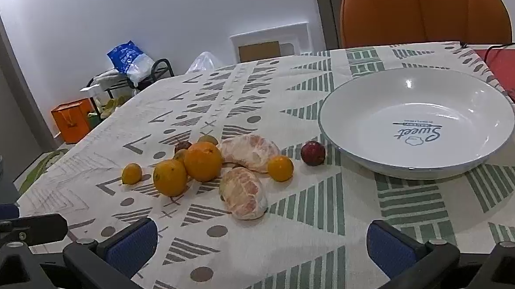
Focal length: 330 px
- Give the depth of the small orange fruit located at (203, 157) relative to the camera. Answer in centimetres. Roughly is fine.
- 34 cm.
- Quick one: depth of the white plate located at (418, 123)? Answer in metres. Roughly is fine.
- 0.34 m.
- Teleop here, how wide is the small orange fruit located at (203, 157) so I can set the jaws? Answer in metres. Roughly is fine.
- 0.04 m.
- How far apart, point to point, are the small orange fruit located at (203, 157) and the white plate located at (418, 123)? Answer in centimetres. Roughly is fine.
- 24 cm.
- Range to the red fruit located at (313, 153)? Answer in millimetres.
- 323 mm.
